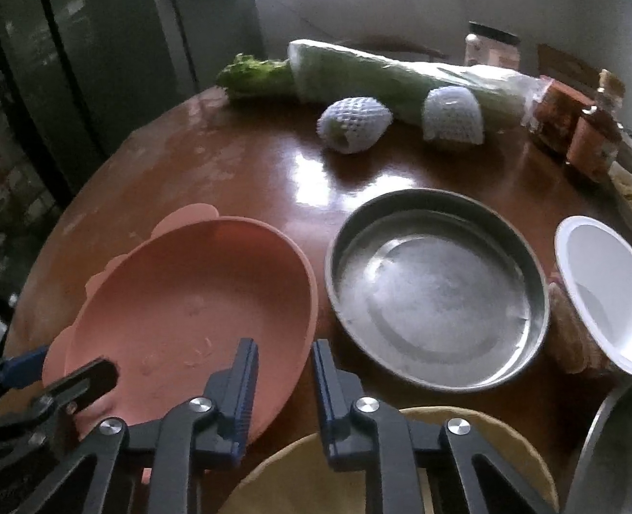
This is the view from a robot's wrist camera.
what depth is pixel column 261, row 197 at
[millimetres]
I'd say 238 mm.
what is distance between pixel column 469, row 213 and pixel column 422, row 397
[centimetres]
Close to 12.9 cm.
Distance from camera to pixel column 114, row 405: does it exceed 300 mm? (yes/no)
No.
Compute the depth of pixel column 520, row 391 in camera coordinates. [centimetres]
Roughly 12.7 cm.
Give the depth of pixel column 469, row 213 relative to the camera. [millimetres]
Depth: 192 mm.
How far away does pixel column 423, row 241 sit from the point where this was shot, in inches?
Looks like 7.7 in.
